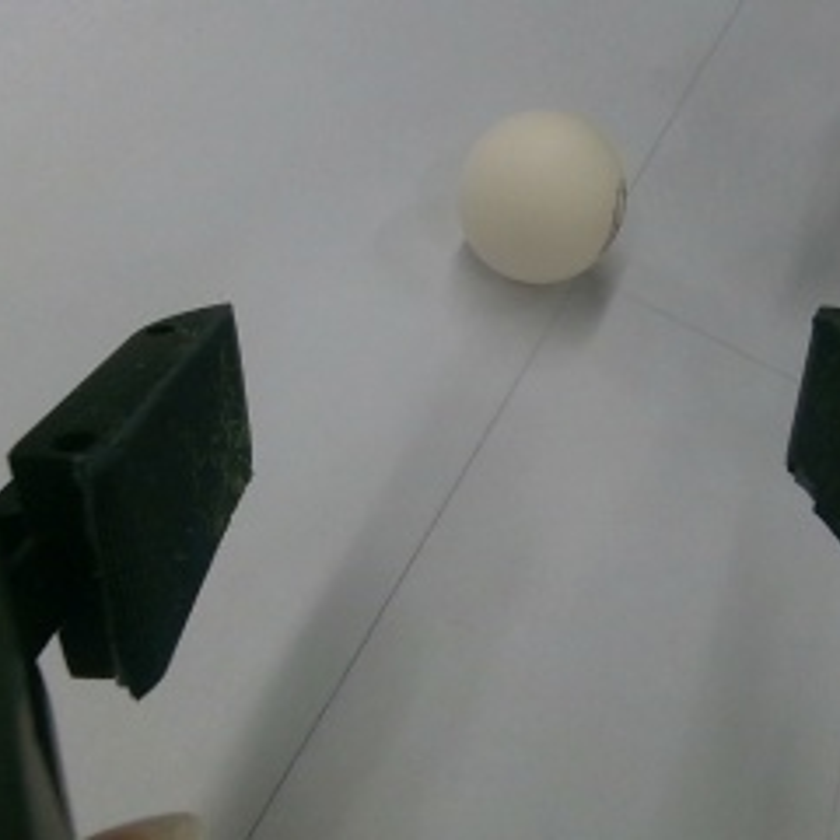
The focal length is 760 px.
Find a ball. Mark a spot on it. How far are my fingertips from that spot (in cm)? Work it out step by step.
Where the fingertips would meet: at (505, 387), depth ≈ 10.8 cm
Ball: at (540, 197), depth ≈ 16.6 cm
Forward = object depth − fingertip depth = 16.6 − 10.8 = 5.8 cm
Right of the fingertips ≈ 1.0 cm
Down from the fingertips ≈ -4.4 cm
Distance = √(forward² + right² + down²) = √(5.8² + 1.0² + (-4.4)²) = 7.3 cm
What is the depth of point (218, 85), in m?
0.220
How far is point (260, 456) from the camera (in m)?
0.160
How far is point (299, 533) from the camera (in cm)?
15.3
